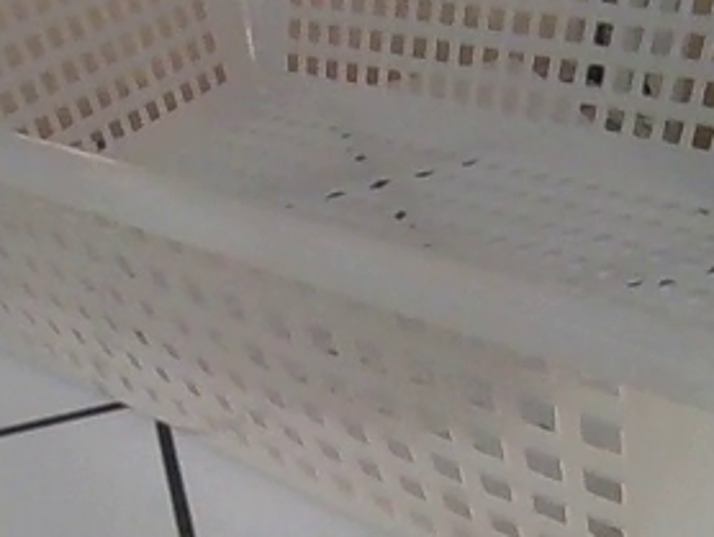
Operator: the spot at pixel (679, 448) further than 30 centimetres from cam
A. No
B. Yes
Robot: A. No
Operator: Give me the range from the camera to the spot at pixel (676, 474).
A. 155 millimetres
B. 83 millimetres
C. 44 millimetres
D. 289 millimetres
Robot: A. 155 millimetres
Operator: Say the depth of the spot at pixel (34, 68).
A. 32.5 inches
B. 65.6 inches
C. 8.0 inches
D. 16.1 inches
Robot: D. 16.1 inches
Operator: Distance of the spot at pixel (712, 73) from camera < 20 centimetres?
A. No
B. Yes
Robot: A. No
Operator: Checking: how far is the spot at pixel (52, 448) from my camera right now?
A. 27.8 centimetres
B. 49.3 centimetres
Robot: A. 27.8 centimetres
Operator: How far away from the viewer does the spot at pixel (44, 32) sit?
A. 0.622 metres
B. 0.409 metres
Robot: B. 0.409 metres
